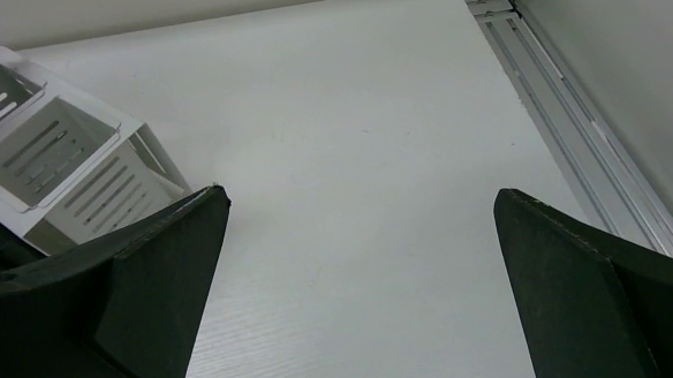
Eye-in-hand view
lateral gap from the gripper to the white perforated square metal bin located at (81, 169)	left by 0.192 m
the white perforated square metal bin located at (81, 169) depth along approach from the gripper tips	0.102 m
